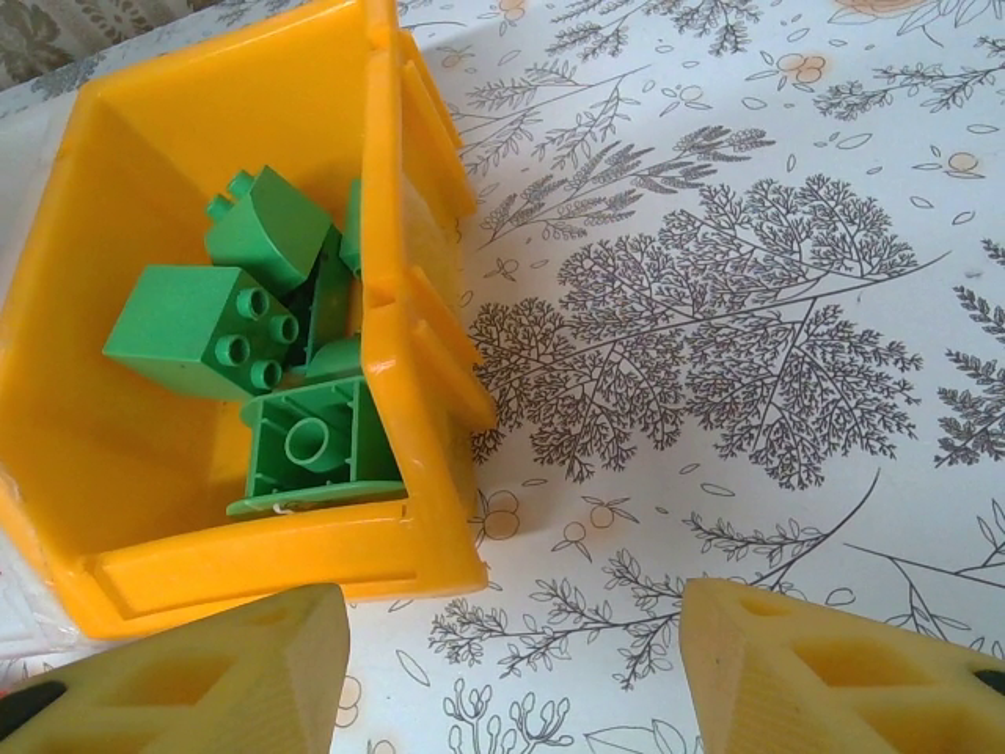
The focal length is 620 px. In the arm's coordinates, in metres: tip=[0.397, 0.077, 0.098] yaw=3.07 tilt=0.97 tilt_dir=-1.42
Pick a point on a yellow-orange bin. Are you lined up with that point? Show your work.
Yellow-orange bin: at (127, 470)
Where the gripper would land if lowered straight down: (607, 649)
Offset right in the image ≈ -0.136 m
Offset up in the image ≈ 0.051 m
Image right, in the arm's axes = (cos(yaw), sin(yaw)) = (cos(3.07), sin(3.07)) = (-0.997, 0.072)
Image up, in the arm's axes = (-sin(yaw), cos(yaw)) = (-0.072, -0.997)
Move = offset right · image right + offset up · image up = -0.136 · (-0.997, 0.072) + 0.051 · (-0.072, -0.997) = (0.132, -0.061) m
Target = tip + move = (0.397, 0.077) + (0.132, -0.061) = (0.529, 0.016) m
Length of the move = √(0.132² + (-0.061)²) = 0.145 m
Lined up (within 0.02 m)? 0.145 ≥ 0.02, so no
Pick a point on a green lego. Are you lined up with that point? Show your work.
Green lego: at (200, 330)
Where the gripper would land if lowered straight down: (607, 649)
Offset right in the image ≈ -0.098 m
Offset up in the image ≈ 0.082 m
Image right, in the arm's axes = (cos(yaw), sin(yaw)) = (cos(3.07), sin(3.07)) = (-0.997, 0.072)
Image up, in the arm's axes = (-sin(yaw), cos(yaw)) = (-0.072, -0.997)
Move = offset right · image right + offset up · image up = -0.098 · (-0.997, 0.072) + 0.082 · (-0.072, -0.997) = (0.092, -0.089) m
Target = tip + move = (0.397, 0.077) + (0.092, -0.089) = (0.489, -0.012) m
Length of the move = √(0.092² + (-0.089)²) = 0.128 m
Lined up (within 0.02 m)? 0.128 ≥ 0.02, so no
